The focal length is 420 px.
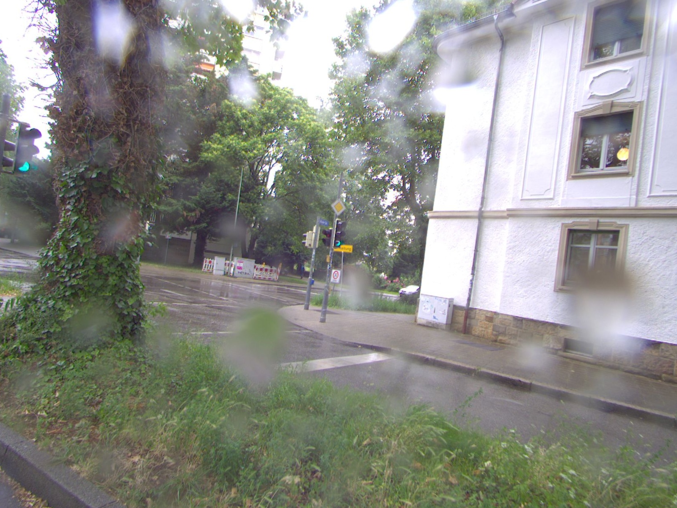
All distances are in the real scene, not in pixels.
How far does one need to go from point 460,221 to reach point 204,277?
2045 cm

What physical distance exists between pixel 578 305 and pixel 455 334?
3.59m

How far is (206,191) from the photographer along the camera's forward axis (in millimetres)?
31531

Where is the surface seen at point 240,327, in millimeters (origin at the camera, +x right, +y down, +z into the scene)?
(-2341, 1686, 9798)

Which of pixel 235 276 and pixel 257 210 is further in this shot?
pixel 257 210

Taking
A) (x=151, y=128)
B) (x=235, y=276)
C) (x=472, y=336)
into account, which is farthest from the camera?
(x=235, y=276)

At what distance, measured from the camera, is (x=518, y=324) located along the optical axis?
1210 cm

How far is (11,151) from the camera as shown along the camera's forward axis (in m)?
6.73

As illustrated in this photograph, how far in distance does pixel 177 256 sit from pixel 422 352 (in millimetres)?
43486

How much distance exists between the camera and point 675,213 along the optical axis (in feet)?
32.4

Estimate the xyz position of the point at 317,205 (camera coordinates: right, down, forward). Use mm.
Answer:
(-1770, -3924, 35278)

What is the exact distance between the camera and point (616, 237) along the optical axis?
36.9 ft

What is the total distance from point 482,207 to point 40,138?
11.6 metres

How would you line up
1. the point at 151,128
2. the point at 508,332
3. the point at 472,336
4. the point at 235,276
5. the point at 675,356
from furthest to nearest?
the point at 235,276 > the point at 472,336 > the point at 508,332 > the point at 675,356 > the point at 151,128

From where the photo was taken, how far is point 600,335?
10.6m

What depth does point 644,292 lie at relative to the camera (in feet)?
33.4

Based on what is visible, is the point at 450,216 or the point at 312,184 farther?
the point at 312,184

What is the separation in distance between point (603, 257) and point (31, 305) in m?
13.7

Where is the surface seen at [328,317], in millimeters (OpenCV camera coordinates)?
(-350, 2128, 14502)

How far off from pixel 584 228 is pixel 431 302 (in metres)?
4.98

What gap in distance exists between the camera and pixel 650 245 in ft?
33.5

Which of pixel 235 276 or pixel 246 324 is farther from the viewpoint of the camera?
pixel 235 276

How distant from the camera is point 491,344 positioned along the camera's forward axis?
12123mm
